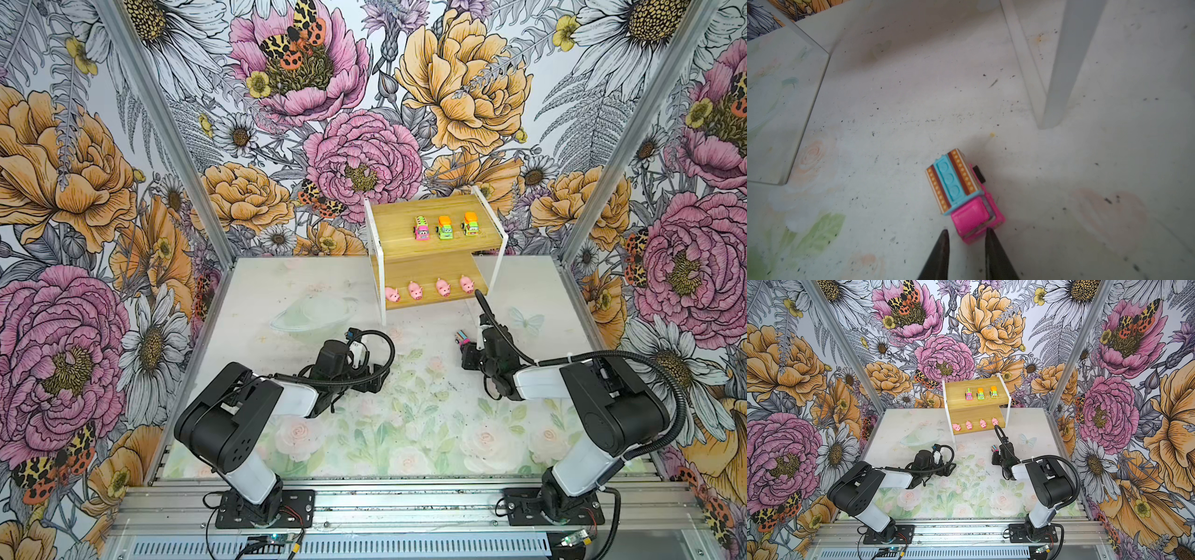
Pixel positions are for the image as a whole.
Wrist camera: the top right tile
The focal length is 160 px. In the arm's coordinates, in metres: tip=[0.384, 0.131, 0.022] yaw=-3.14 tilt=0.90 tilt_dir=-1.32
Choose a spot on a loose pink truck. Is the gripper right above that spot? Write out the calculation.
Loose pink truck: at (957, 184)
Spot straight below the gripper: (965, 237)
Offset right in the picture ≈ 0.002 m
Offset up in the picture ≈ 0.026 m
Picture right, in the arm's axes = (cos(yaw), sin(yaw)) = (cos(-3.14), sin(-3.14)) = (-1.000, -0.002)
Picture up, in the arm's axes = (-sin(yaw), cos(yaw)) = (0.002, -1.000)
Move = offset right × picture right + offset up × picture up = 0.002 × (-1.000, -0.002) + 0.026 × (0.002, -1.000) = (-0.002, -0.026) m
Goal = tip + move = (0.384, 0.131) + (-0.002, -0.026) = (0.382, 0.105) m
Distance to move = √((-0.002)² + (-0.026)²) = 0.026 m
Lined up (within 0.02 m)? 0.026 ≥ 0.02, so no
